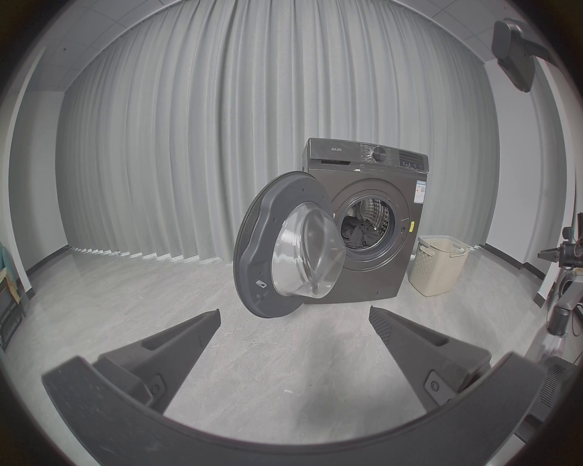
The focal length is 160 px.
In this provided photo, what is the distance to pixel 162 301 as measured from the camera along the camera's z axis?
0.781m

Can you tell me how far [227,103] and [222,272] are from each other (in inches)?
49.89

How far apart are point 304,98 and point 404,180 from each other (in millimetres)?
889

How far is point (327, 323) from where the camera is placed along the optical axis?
0.720 m

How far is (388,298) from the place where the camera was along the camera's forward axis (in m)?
0.841

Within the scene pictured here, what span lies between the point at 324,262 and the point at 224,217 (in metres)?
0.988

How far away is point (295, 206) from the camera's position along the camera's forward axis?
393 millimetres

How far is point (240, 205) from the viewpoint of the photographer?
3.691 feet

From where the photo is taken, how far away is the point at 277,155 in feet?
3.468

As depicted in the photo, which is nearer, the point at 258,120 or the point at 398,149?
the point at 398,149

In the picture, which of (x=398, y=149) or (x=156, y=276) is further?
(x=156, y=276)

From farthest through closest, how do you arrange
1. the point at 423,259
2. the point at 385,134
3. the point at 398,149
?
the point at 385,134 > the point at 423,259 > the point at 398,149

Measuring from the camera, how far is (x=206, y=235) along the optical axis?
4.055 feet

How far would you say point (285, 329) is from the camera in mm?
693

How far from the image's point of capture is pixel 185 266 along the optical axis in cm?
118.1

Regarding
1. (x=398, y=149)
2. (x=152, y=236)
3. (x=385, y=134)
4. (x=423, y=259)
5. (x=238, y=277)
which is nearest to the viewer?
(x=238, y=277)

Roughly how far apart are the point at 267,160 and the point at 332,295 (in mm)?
963

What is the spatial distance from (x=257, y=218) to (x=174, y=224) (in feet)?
4.241

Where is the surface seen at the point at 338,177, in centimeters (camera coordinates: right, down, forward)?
(19.1, -22.1, 60.2)

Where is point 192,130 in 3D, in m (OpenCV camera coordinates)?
(-0.735, -0.762, 0.917)

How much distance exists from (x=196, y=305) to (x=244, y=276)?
2.477 feet

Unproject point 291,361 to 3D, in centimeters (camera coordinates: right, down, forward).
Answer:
(-0.1, 52.8, 53.2)
